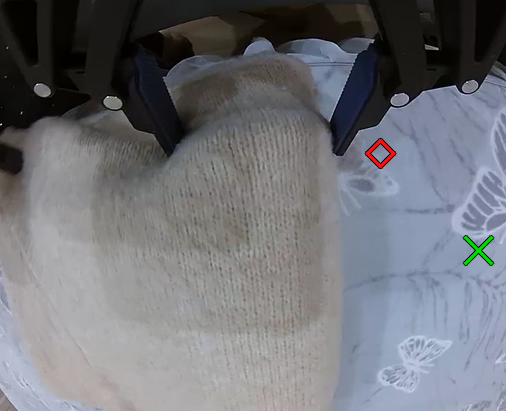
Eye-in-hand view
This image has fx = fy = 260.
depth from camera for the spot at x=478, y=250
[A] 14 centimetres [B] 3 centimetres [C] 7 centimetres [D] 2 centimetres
A
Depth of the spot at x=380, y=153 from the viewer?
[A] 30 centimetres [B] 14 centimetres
B
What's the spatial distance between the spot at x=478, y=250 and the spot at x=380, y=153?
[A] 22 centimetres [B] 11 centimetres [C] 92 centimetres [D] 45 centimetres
B
